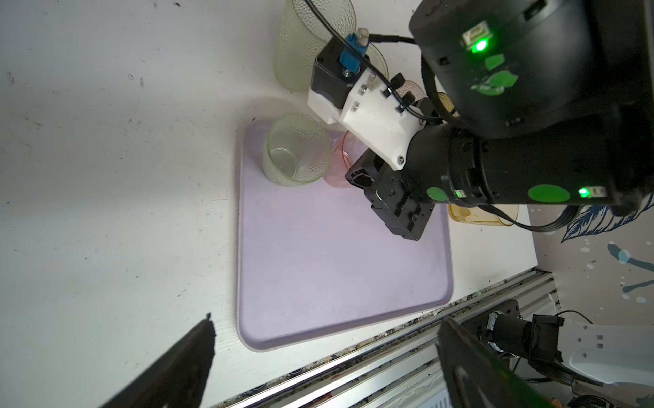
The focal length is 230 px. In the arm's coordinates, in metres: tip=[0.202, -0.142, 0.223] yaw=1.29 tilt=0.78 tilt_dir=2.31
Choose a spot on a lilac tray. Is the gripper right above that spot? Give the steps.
Lilac tray: pixel (330, 275)
Where the gripper would land: (242, 273)
Gap right in the image ≈ 0.120 m
Gap up in the image ≈ -0.009 m
Image right, in the arm's axes = (cos(yaw), sin(yaw)) = (cos(1.29), sin(1.29)) = (0.277, 0.961)
Image up, in the arm's axes = (-sin(yaw), cos(yaw)) = (-0.961, 0.277)
Move = gap right × image right + gap up × image up = 0.120 × (0.277, 0.961) + (-0.009) × (-0.961, 0.277) = (0.042, 0.113) m
New position = tip + move = (0.202, -0.142) + (0.042, 0.113) = (0.244, -0.029) m
Distance to move = √(0.042² + 0.113²) = 0.121 m
Lined up (within 0.02 m)? 0.121 ≥ 0.02, so no
